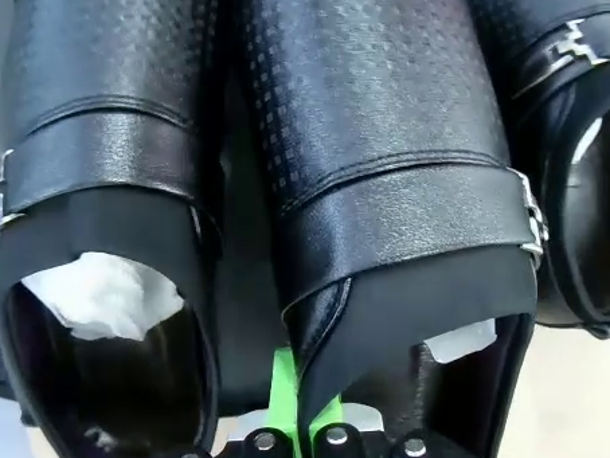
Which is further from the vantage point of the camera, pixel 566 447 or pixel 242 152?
pixel 566 447

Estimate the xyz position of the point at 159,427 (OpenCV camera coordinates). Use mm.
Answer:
(-61, 83, 187)

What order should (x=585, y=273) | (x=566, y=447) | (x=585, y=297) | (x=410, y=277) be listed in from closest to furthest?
(x=410, y=277)
(x=585, y=297)
(x=585, y=273)
(x=566, y=447)

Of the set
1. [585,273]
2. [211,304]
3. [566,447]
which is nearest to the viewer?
[211,304]

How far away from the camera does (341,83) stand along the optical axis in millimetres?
120

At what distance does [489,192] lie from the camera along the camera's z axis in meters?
0.117

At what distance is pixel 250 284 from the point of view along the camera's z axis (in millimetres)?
226

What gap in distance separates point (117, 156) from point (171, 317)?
8.8 centimetres

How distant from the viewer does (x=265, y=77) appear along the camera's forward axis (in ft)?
0.435

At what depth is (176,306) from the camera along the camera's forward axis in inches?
7.30

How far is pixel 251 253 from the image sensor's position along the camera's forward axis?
22.2cm

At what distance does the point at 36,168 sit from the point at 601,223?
23.4 centimetres

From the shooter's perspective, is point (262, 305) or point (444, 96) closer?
point (444, 96)

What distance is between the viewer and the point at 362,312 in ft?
0.365

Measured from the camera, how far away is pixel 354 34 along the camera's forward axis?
121 mm

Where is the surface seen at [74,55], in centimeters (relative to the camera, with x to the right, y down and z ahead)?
(-6.7, -5.1, 12.6)

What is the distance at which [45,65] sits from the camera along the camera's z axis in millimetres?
128

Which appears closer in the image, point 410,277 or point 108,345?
point 410,277

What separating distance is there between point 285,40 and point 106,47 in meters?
0.052

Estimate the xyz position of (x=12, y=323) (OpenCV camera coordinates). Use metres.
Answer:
(-0.095, 0.030, 0.137)

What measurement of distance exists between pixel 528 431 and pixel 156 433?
0.308 metres

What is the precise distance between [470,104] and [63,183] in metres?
0.110

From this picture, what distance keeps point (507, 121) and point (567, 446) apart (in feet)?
1.065
